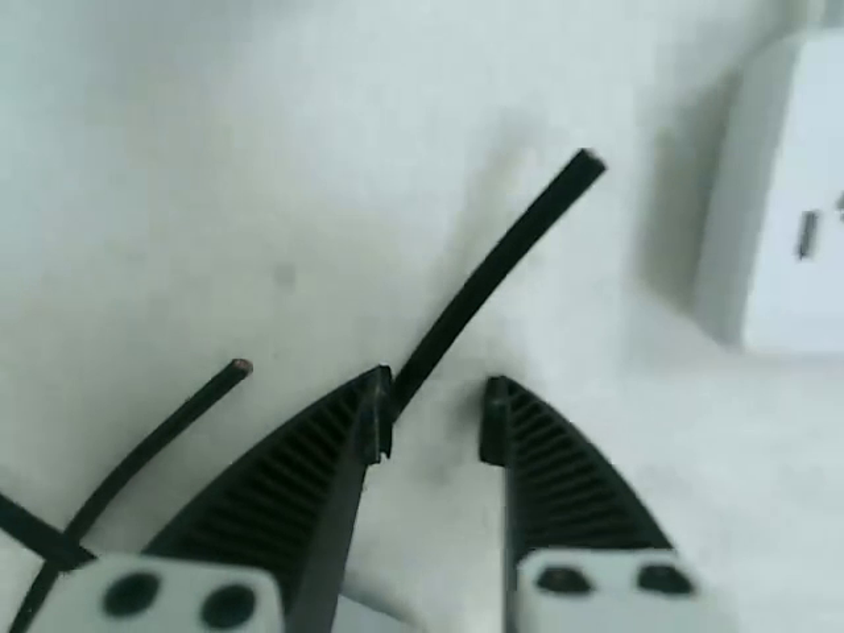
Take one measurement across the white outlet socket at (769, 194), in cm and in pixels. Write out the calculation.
Physical size ≈ 5.4 cm
Edges: (769, 49), (769, 352)
Size in pixels = 352 - 49 = 303 px
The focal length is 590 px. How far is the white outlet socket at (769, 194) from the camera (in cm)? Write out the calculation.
Distance from the camera = focal length × physical size / size in pixels = 590 × 5.4 / 303 = 10.5 cm
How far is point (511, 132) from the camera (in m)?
0.123
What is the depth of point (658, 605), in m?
0.072
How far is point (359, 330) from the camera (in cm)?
13.7
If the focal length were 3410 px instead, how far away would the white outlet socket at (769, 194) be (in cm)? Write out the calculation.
Distance from the camera = focal length × physical size / size in pixels = 3410 × 5.4 / 303 = 60.8 cm
